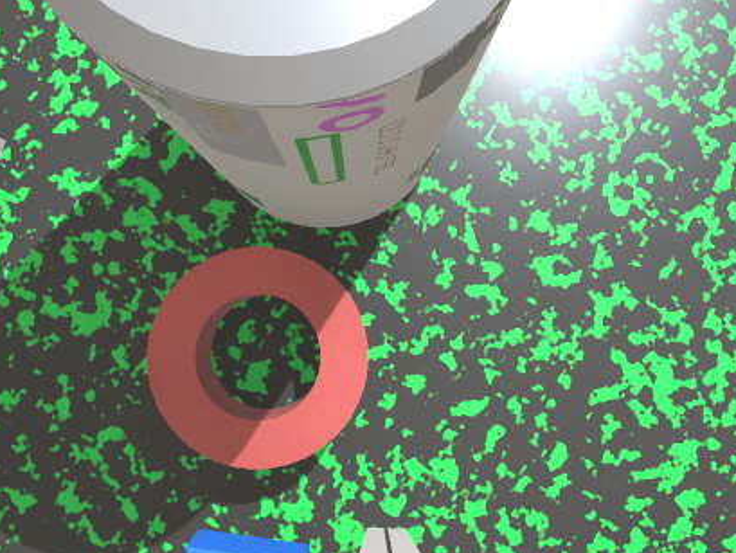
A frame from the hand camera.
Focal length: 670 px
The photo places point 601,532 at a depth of 18.9 cm.
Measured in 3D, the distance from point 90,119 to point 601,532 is 18.6 cm.
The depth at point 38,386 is 18.8 cm.
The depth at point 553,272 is 19.2 cm.
